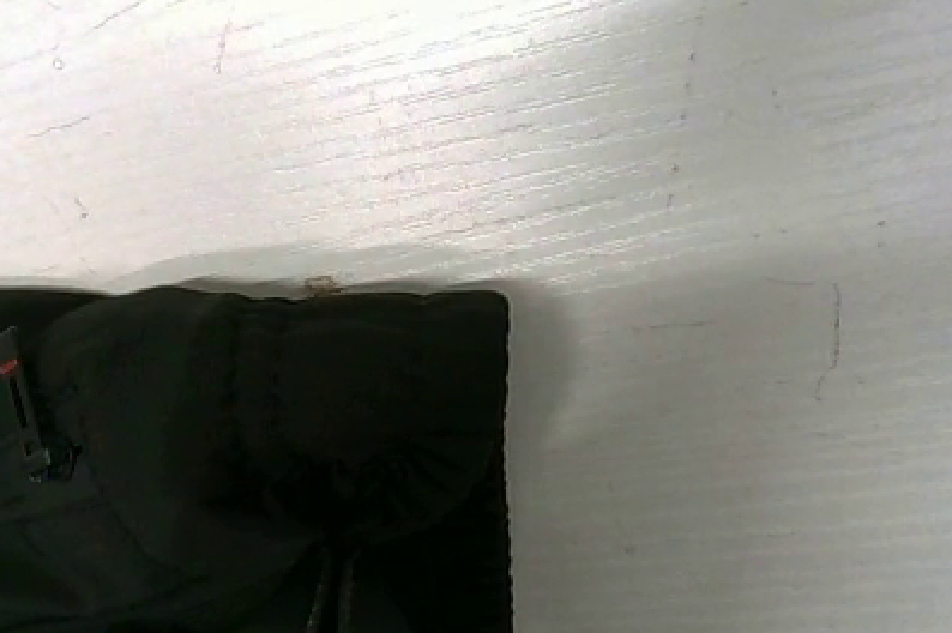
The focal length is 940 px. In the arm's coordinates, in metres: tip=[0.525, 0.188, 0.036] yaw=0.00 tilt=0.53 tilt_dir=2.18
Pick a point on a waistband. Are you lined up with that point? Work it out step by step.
Waistband: at (332, 382)
Going straight down, the gripper lands at: (371, 515)
Error right in the image ≈ -0.003 m
Error up in the image ≈ 0.029 m
Image right, in the arm's axes = (cos(yaw), sin(yaw)) = (cos(0.00), sin(0.00)) = (1.000, 0.000)
Image up, in the arm's axes = (-sin(yaw), cos(yaw)) = (0.000, 1.000)
Move = error right · image right + error up · image up = -0.003 · (1.000, 0.000) + 0.029 · (0.000, 1.000) = (-0.003, 0.029) m
Target = tip + move = (0.525, 0.188) + (-0.003, 0.029) = (0.522, 0.217) m
Distance to move = √((-0.003)² + 0.029²) = 0.029 m
Lined up (within 0.02 m)? 0.029 ≥ 0.02, so no
